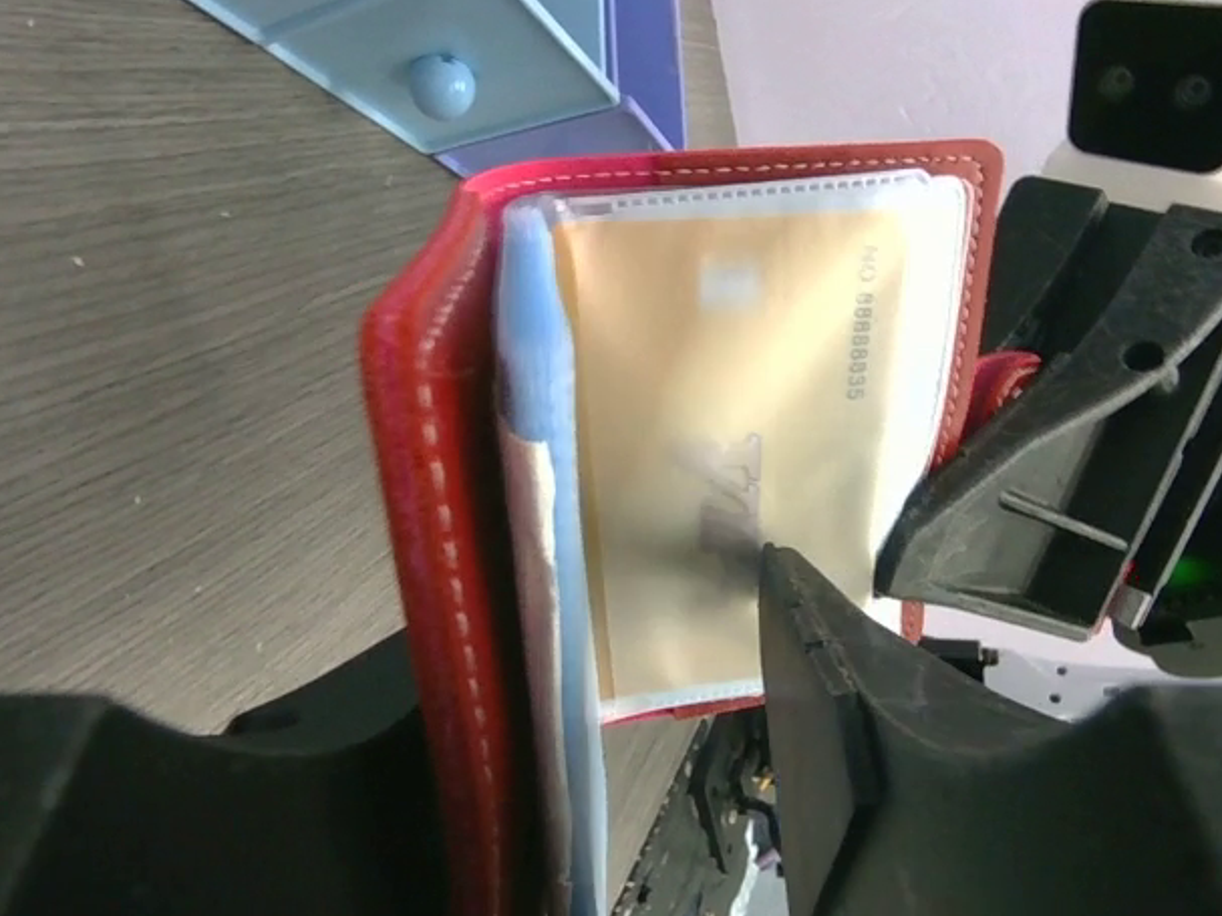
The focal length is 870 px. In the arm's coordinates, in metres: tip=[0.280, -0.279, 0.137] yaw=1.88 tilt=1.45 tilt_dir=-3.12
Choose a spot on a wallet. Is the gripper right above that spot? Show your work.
Wallet: pixel (427, 347)
Spot straight below the gripper: (151, 612)
Gap right in the image ≈ -0.086 m (measured in the arm's xy plane; from this camera angle, the point appears right of the landing spot)
Gap up in the image ≈ -0.007 m (measured in the arm's xy plane; from this camera angle, the point appears above the landing spot)
Image right, in the arm's axes = (cos(yaw), sin(yaw)) = (cos(1.88), sin(1.88)) = (-0.304, 0.953)
Image up, in the arm's axes = (-sin(yaw), cos(yaw)) = (-0.953, -0.304)
Move = gap right · image right + gap up · image up = -0.086 · (-0.304, 0.953) + (-0.007) · (-0.953, -0.304) = (0.033, -0.080) m
New position = tip + move = (0.280, -0.279) + (0.033, -0.080) = (0.313, -0.359) m
Length of the move = √(0.033² + (-0.080)²) = 0.087 m
Lined up (within 0.02 m)? 0.087 ≥ 0.02, so no
